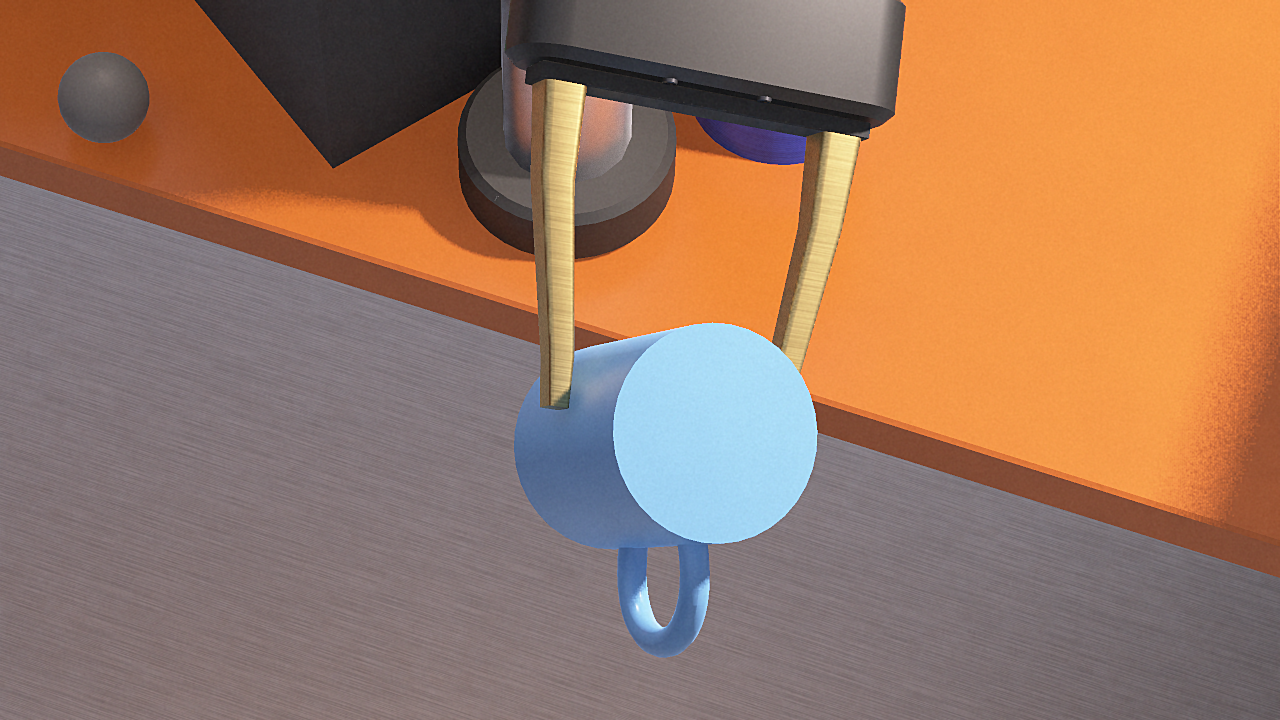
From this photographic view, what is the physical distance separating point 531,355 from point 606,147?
0.93 m

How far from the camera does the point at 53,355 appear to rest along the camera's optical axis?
8.076 ft

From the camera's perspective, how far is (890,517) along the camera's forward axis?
2.40 meters

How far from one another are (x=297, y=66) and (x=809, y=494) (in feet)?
3.00

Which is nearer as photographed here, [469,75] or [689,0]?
[689,0]

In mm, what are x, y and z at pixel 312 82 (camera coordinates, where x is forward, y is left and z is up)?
(1565, 151, 128)

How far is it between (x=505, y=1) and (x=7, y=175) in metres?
0.30

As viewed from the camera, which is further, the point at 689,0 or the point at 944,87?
the point at 944,87

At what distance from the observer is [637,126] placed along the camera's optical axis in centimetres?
158.0

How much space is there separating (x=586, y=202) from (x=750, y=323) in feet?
0.31

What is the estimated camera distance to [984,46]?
1653mm

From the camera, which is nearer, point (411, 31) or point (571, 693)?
point (411, 31)

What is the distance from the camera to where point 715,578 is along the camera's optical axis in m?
2.38

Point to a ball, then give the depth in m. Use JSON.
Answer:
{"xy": [103, 97], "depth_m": 1.578}

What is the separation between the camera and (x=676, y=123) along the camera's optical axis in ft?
5.33

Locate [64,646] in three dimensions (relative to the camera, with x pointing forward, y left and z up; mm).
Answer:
(2336, 396, -197)

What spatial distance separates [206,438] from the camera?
2.43 meters

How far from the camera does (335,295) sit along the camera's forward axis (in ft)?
8.18
